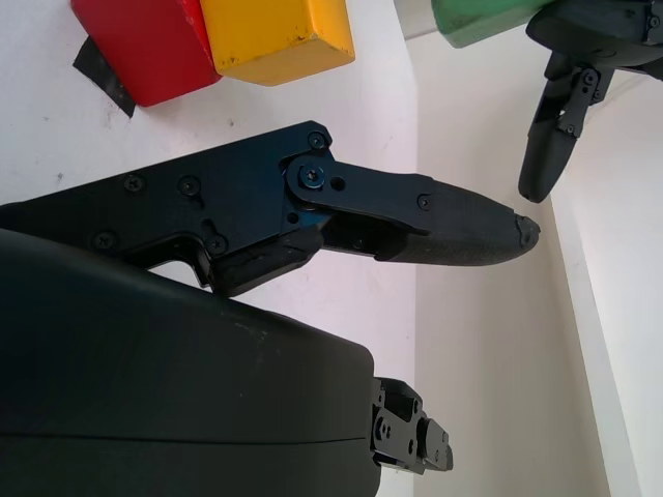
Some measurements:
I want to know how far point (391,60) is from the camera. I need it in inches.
About 25.8 in.
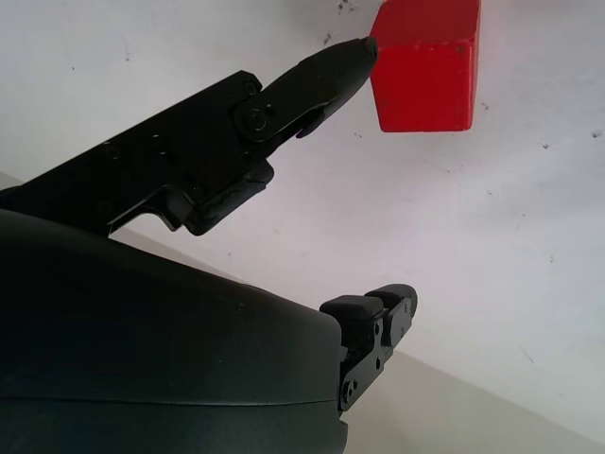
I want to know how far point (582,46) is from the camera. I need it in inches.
About 6.9 in.
